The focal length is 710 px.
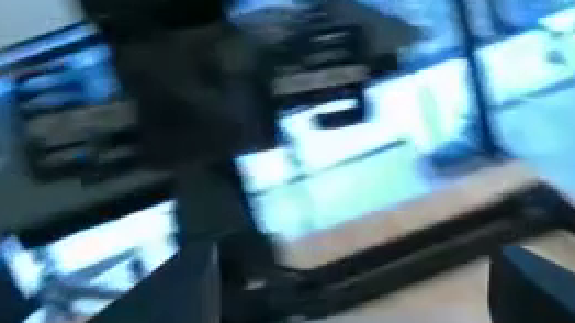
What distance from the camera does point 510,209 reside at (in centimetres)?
80.4

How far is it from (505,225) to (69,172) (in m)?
0.552

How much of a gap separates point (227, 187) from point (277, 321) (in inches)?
5.76

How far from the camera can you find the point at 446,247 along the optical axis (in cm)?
78.2

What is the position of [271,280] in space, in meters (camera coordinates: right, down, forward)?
(-0.017, 0.125, 0.756)

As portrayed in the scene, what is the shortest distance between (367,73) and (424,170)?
8.256ft

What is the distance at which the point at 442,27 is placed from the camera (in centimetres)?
298.6

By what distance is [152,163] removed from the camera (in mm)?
352

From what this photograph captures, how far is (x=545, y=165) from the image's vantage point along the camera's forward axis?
2.720 metres

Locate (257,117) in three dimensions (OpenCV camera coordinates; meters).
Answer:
(-0.014, -0.022, 0.356)

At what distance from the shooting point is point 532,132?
3.001 meters

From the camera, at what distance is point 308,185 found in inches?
119.42

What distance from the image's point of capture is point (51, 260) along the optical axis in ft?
8.426

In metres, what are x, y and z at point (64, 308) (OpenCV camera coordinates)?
(-0.690, 0.455, 2.231)

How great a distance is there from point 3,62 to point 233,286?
274.3cm

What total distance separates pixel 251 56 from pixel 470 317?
1.375 feet

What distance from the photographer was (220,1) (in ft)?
1.240
